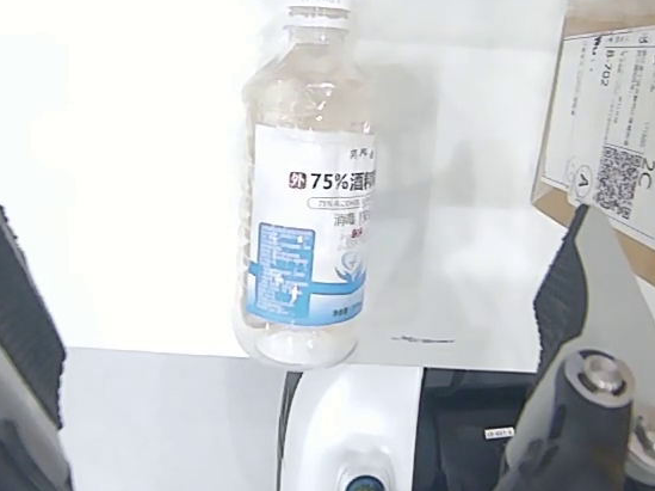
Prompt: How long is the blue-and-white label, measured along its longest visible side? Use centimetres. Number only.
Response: 8.9

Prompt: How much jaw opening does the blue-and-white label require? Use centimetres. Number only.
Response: 5.2

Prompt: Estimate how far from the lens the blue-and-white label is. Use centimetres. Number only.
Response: 25.1

